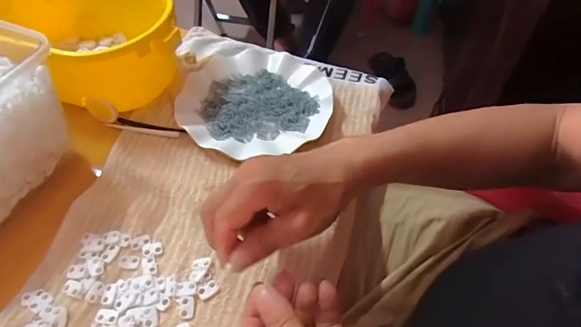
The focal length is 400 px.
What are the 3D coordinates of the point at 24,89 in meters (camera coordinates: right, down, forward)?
(-0.232, -0.064, 0.347)

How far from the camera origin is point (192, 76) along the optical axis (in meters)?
0.512

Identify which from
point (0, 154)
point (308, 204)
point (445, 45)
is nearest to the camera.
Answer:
point (308, 204)

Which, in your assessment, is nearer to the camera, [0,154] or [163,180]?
[0,154]

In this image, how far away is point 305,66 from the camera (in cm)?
53.8

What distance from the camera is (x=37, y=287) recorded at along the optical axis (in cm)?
35.3

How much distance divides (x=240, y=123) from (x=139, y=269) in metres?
0.198

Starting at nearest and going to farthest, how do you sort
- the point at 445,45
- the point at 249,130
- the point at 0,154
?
the point at 0,154
the point at 249,130
the point at 445,45

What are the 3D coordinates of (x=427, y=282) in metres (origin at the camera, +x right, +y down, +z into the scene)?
(0.138, 0.121, 0.404)

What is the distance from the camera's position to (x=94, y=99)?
1.521 feet

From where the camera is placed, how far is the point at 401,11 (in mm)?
1853

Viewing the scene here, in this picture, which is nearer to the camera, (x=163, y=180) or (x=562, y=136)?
(x=562, y=136)

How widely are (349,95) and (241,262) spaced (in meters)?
0.308

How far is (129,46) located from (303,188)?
26.0 centimetres

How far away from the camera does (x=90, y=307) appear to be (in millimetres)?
344

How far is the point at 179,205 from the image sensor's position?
41.0cm

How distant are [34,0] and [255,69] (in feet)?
1.015

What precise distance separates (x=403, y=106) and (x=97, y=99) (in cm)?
104.9

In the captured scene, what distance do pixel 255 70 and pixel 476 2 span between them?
4.789 ft

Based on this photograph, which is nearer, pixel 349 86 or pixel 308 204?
pixel 308 204

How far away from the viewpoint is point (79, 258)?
370 millimetres

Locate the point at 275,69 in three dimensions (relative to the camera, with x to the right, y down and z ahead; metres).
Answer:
(-0.021, -0.127, 0.539)

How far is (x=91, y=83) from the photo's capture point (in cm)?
43.9
